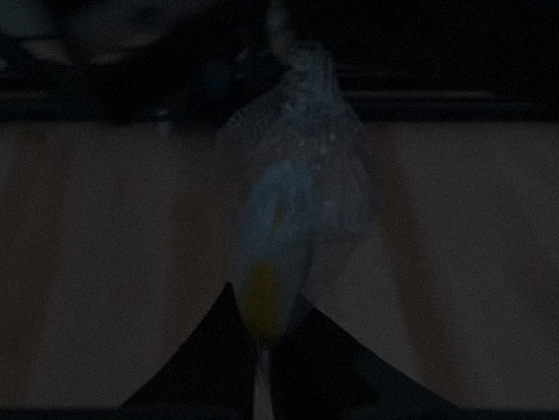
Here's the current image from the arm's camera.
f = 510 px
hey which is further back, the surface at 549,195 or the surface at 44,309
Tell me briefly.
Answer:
The surface at 549,195 is deeper.
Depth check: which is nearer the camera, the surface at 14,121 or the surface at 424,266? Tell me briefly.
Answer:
The surface at 424,266 sits closer.
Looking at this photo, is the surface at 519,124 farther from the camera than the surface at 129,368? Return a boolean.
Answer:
true
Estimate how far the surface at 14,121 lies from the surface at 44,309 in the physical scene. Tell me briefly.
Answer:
They're about 23.7 centimetres apart.
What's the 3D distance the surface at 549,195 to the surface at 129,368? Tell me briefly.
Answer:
Best guess: 39.1 centimetres.
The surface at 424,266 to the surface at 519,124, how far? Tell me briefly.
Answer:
Looks like 22.9 centimetres.
